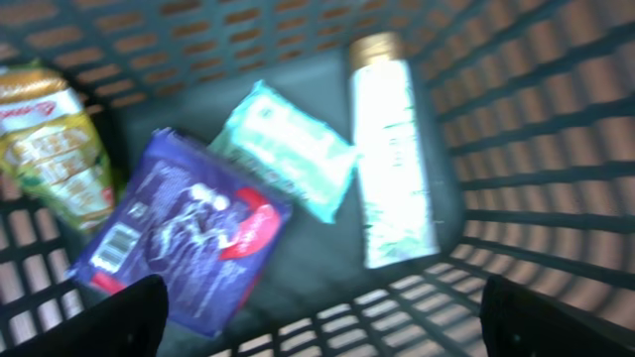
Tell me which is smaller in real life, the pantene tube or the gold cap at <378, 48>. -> The gold cap
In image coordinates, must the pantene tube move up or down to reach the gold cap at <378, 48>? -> Up
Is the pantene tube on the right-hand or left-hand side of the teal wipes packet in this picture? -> Right
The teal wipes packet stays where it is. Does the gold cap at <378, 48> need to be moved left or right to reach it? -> Left
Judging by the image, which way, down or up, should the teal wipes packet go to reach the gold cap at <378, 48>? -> Up
